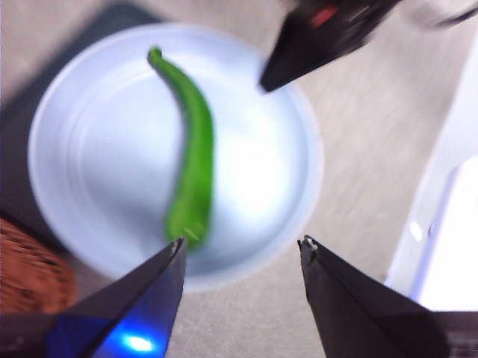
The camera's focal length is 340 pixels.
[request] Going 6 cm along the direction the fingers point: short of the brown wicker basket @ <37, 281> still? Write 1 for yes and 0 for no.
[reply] 1
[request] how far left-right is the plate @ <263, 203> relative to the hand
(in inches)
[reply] Maybe 0.7 in to the right.
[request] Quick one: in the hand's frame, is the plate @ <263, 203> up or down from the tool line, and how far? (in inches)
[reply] You'd move 2.8 in down.
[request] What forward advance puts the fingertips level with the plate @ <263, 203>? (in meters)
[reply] The plate @ <263, 203>: 0.200 m.
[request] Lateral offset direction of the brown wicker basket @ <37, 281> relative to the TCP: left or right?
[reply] I'd say left.
